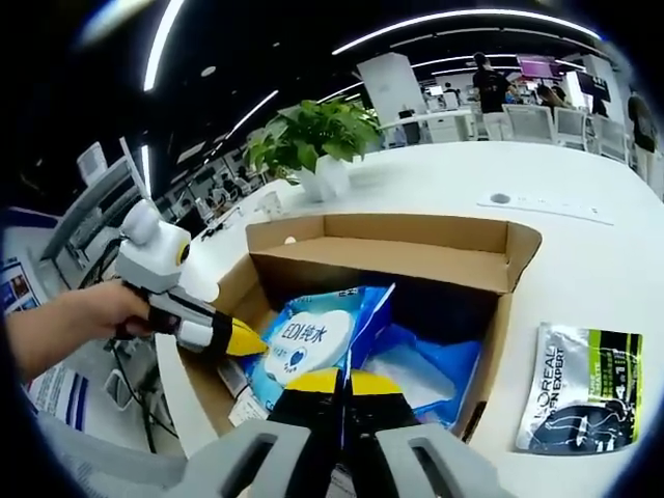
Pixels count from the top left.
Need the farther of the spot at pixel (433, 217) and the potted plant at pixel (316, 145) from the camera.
The potted plant at pixel (316, 145)
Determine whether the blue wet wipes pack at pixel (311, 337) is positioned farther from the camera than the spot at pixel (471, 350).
Yes
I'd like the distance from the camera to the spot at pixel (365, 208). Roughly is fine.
Around 0.47 m
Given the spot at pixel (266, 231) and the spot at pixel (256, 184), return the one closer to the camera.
The spot at pixel (266, 231)
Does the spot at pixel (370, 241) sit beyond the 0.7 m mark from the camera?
No
